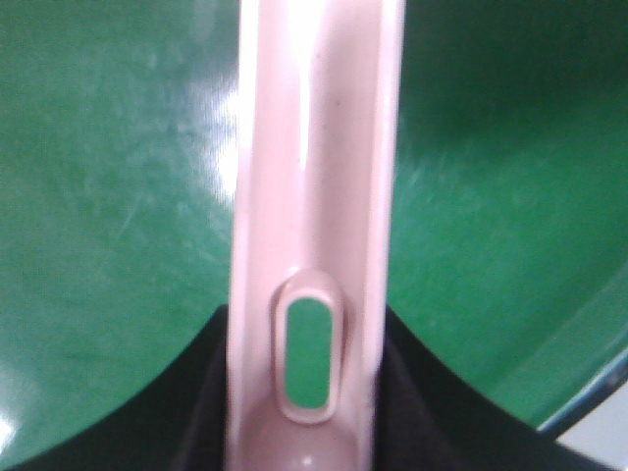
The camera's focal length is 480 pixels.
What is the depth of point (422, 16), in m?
0.169
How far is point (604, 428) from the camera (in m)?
0.208
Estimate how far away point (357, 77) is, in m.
0.104
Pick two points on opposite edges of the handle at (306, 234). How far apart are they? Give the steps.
Actual size ~ 3.1 cm
Opposite edges: (233, 232), (389, 238)
Size in pixels = sqrt((389 - 233)**2 + (238 - 232)**2) = 156 px
